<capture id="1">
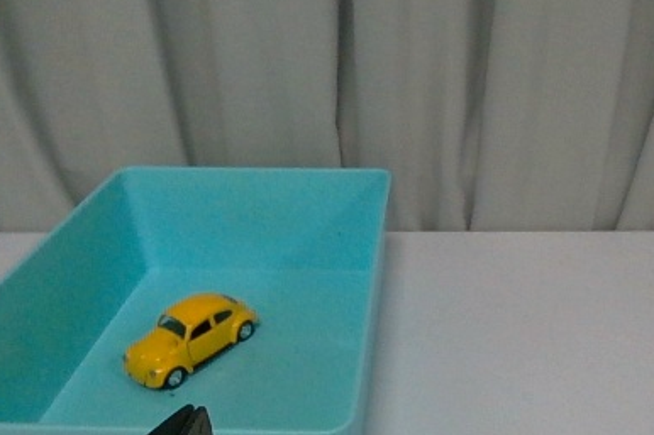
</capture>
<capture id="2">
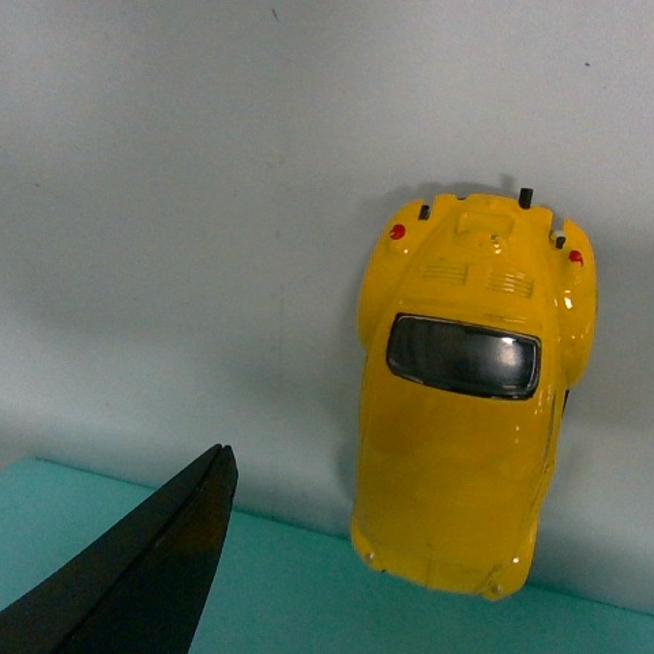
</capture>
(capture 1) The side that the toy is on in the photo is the left.
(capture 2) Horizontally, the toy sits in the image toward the right.
